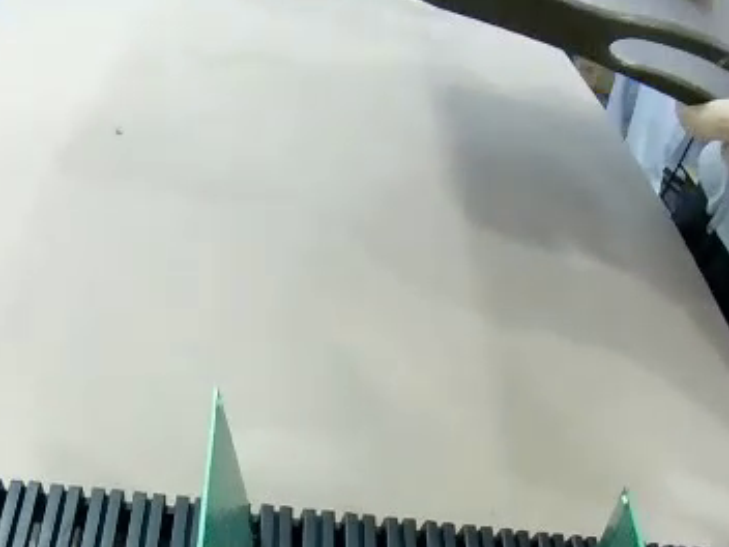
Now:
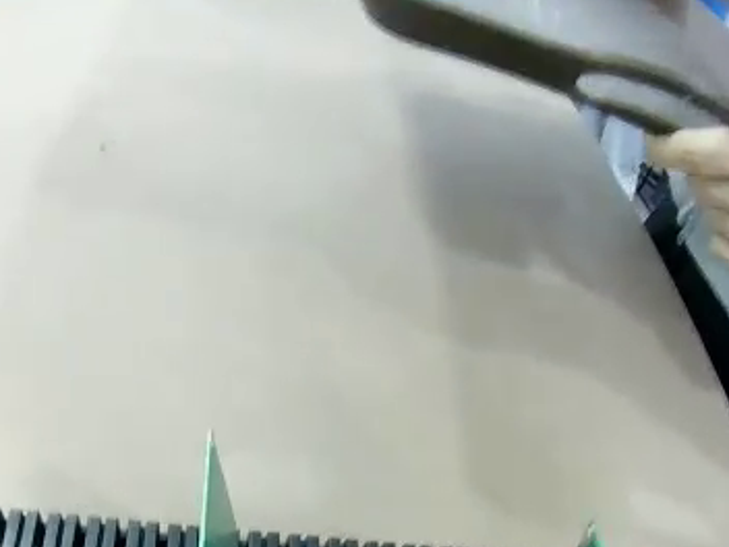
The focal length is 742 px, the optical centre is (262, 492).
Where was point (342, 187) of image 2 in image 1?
[362, 168]
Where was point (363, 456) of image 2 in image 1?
[383, 433]
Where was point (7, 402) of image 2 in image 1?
[13, 376]
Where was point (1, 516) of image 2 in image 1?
[0, 487]
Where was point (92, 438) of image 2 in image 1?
[99, 411]
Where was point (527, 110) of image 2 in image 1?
[550, 99]
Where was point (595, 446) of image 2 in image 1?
[624, 428]
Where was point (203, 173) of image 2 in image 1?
[221, 153]
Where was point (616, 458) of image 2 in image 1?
[646, 441]
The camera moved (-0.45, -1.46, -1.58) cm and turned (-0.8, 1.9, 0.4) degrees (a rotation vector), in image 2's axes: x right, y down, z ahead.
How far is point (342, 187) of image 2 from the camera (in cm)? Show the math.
Match in image 1: (362, 168)
Lens distortion: too large to triangulate
Estimated depth ≈ 46.2 cm
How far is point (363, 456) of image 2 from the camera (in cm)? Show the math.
Match in image 1: (383, 433)
Lens distortion: small
Without the rotation = (383, 433) rotated by (0.8, -1.9, -0.4) degrees = (358, 422)
Shift in y = 422 - 456 = -34 px
Pixels from centre = 422 - 492 = -70 px
Depth = (focal length × move down - pixels from centre × move ahead) / shift = (742 × (-1.46) - (-70) × (-1.58)) / (-34) = (-1083.32 - 110.6) / (-34) = -1193.92 / (-34) = 35.1 cm
